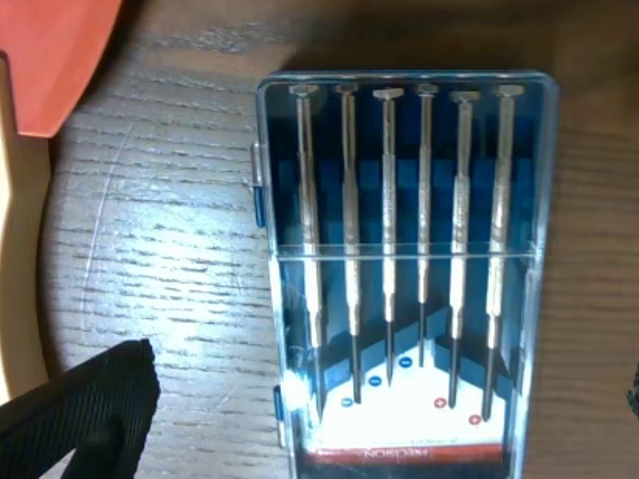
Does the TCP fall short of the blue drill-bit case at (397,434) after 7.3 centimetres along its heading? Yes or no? No.
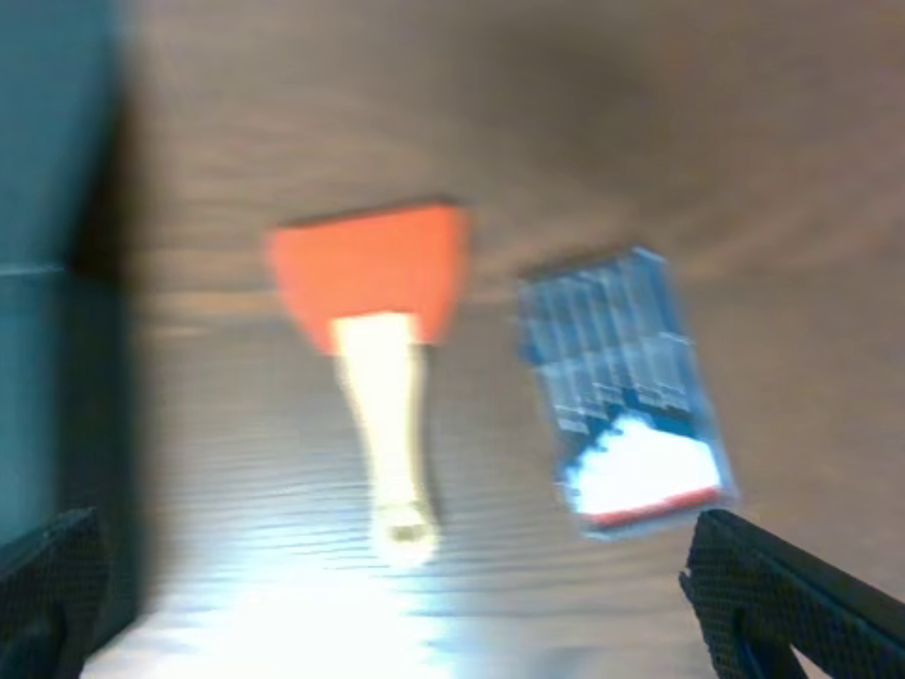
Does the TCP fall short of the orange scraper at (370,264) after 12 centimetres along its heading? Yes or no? Yes.
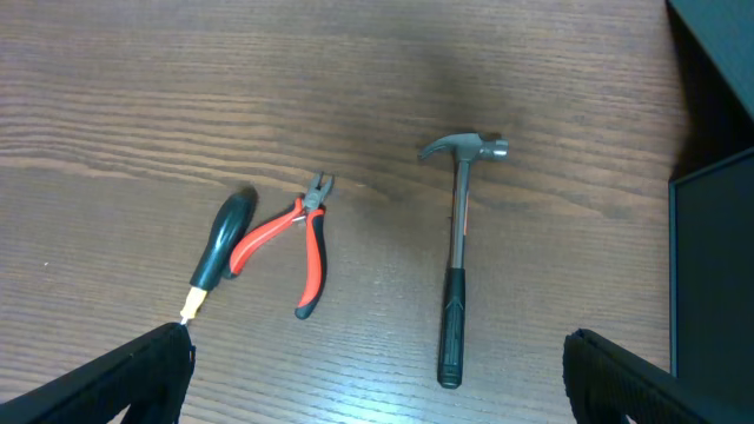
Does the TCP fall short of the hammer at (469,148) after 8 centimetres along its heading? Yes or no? Yes.
